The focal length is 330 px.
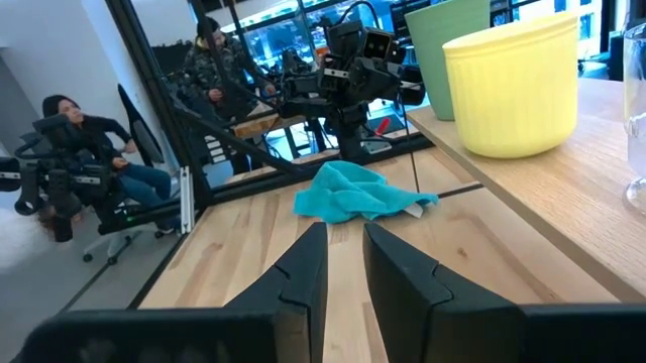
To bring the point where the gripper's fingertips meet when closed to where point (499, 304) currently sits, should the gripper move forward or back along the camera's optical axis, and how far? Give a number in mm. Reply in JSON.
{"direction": "back", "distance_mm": 48}

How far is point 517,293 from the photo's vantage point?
31.5cm

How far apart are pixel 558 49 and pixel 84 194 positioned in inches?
31.21

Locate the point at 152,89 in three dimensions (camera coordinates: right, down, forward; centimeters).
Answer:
(-34.4, -18.8, 66.7)

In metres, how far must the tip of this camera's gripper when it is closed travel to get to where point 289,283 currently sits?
0.047

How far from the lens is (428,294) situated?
0.064m

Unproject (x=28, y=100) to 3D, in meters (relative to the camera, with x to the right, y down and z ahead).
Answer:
(-3.130, -0.865, 3.483)

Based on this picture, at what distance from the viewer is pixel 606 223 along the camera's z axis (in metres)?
0.160

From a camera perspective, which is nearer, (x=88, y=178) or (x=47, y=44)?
(x=88, y=178)

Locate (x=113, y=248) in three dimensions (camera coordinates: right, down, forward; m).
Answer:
(-1.802, 0.585, 2.829)

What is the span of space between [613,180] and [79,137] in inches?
33.41

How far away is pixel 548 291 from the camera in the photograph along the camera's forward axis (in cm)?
30.7

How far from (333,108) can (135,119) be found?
11.923ft

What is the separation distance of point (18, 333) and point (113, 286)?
1.856 ft

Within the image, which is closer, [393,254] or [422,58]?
[393,254]

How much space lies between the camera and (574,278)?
0.312 metres

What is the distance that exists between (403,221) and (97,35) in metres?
4.083

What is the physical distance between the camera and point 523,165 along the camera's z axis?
234 mm

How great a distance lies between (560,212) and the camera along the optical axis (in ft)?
0.583

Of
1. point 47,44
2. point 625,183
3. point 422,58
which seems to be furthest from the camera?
point 47,44

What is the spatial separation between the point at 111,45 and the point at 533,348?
4.401 meters

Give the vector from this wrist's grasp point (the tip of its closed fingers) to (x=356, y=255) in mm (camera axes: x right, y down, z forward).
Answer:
(37, 82, 334)

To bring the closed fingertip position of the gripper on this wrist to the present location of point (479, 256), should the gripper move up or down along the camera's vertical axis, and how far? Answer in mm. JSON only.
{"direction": "down", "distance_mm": 68}

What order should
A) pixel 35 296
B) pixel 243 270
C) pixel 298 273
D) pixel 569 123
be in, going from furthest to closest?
pixel 35 296
pixel 243 270
pixel 569 123
pixel 298 273

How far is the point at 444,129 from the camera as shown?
0.357 m

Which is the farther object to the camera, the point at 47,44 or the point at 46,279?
the point at 47,44

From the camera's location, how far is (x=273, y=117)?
5.678ft
